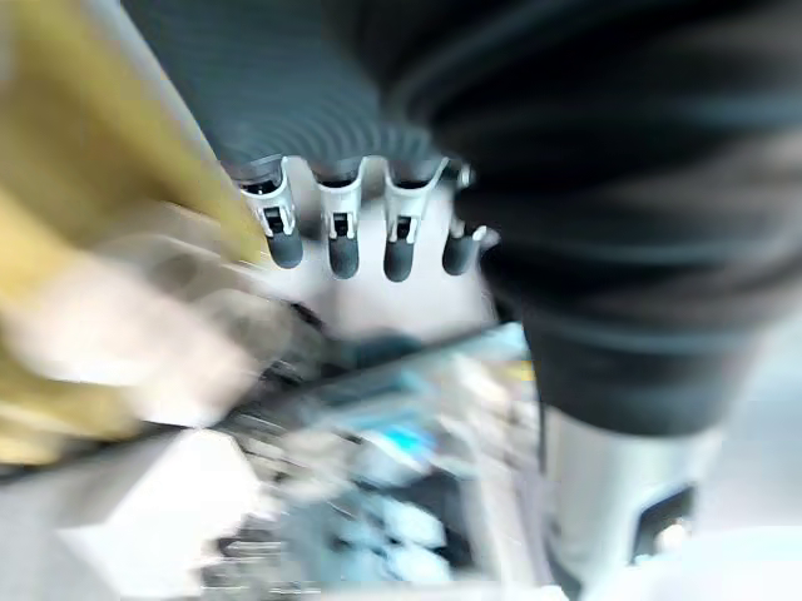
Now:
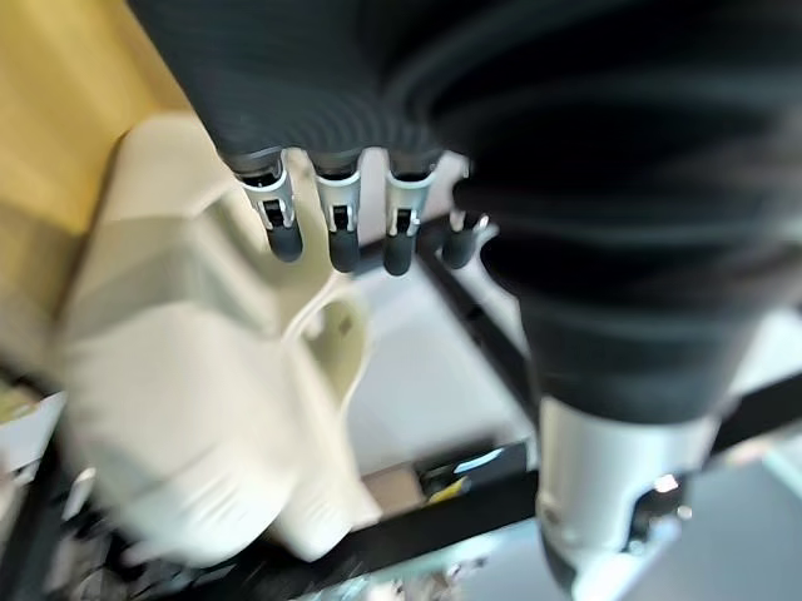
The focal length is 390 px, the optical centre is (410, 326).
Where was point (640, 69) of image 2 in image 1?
on the gripper
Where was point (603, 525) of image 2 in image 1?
on the gripper
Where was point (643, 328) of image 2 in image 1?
on the gripper
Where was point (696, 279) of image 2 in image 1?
on the gripper
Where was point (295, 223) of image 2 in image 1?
on the gripper
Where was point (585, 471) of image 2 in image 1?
on the gripper
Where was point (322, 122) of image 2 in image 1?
on the gripper
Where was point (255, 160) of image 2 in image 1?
on the gripper
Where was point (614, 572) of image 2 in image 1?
on the gripper
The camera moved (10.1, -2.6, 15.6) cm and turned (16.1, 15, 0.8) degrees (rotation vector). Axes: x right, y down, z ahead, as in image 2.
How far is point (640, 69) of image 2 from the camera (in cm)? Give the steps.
Match in image 1: it moves with the camera, so can't triangulate
Depth by eye ~ 4.1 cm
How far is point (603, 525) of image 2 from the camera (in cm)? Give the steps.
Match in image 1: it moves with the camera, so can't triangulate
Depth by eye ~ 8.3 cm
